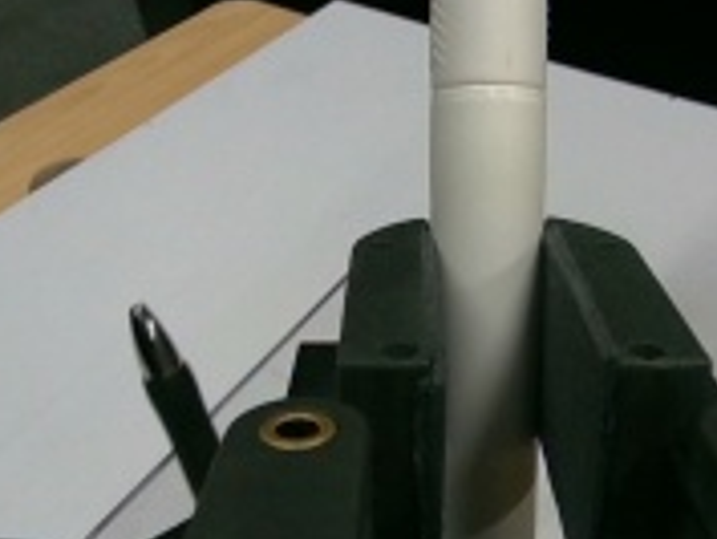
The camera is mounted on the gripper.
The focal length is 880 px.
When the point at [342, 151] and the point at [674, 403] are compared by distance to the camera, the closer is the point at [674, 403].
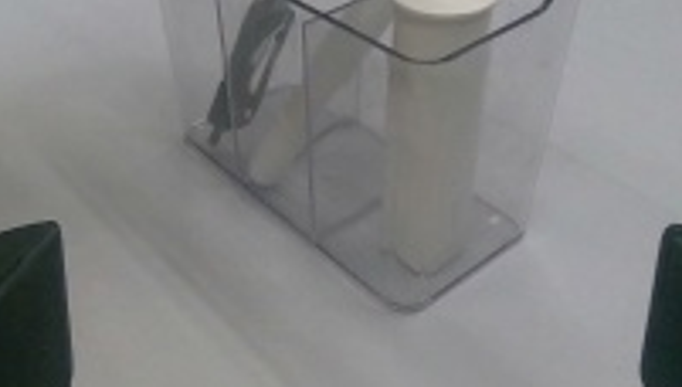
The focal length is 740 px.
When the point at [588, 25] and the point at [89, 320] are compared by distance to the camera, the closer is the point at [89, 320].
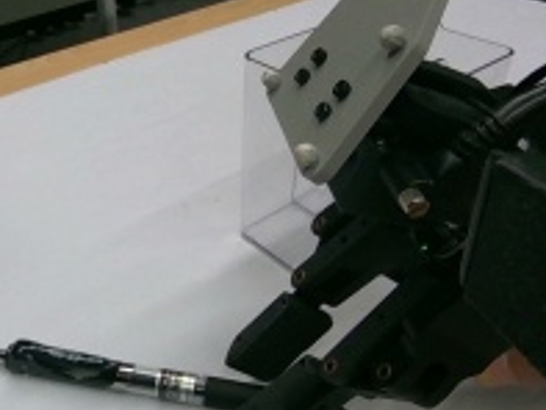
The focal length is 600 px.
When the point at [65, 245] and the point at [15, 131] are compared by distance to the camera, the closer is the point at [65, 245].
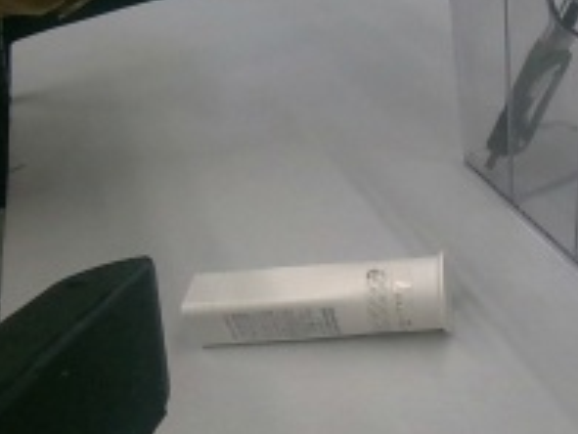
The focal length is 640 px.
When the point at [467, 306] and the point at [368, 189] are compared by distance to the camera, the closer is the point at [467, 306].
